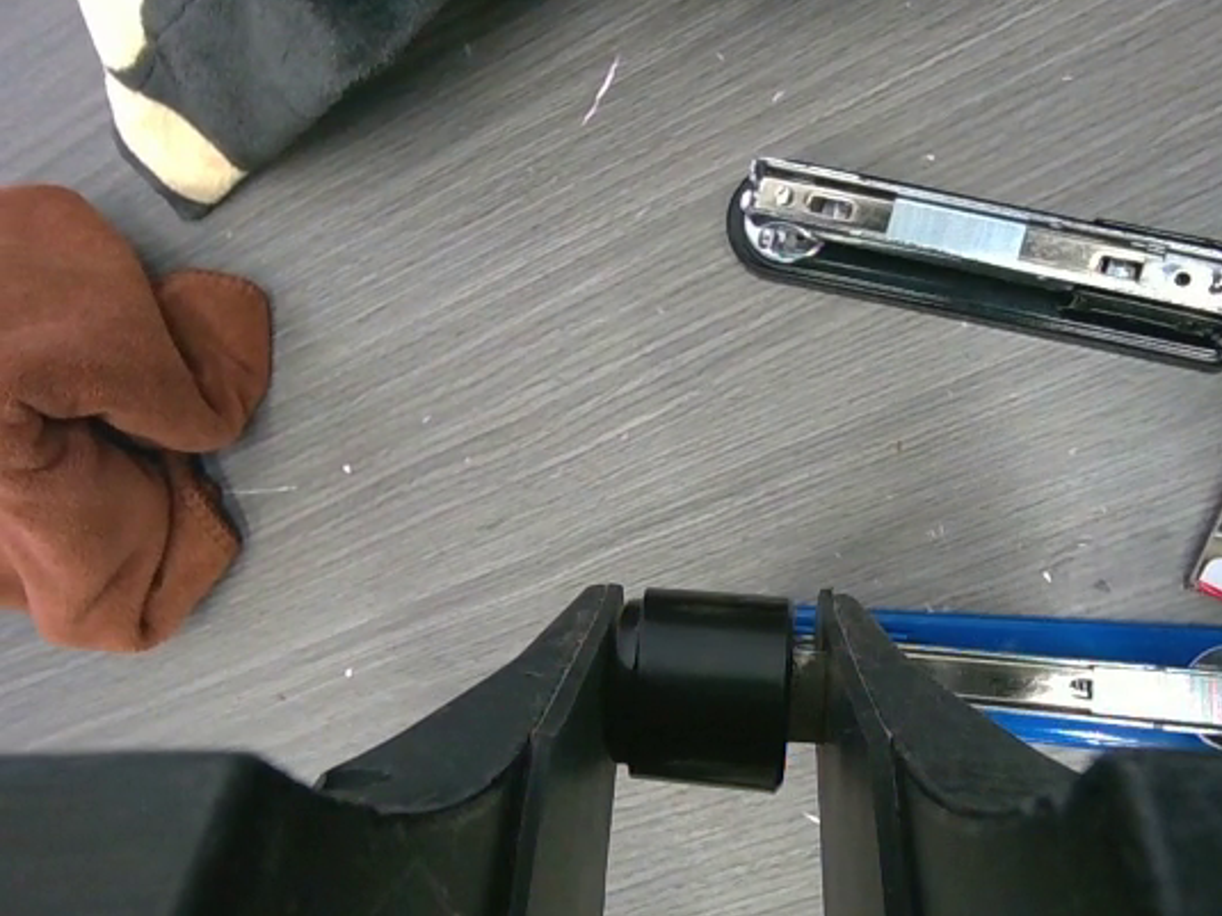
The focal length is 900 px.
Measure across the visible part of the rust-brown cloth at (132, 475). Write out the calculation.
Physical span: about 13.8 cm
Edge pixels: (132, 252), (132, 649)
Span in pixels = 649 - 252 = 397 px
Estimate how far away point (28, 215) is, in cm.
30.7
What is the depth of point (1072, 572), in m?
0.257
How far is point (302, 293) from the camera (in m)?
0.330
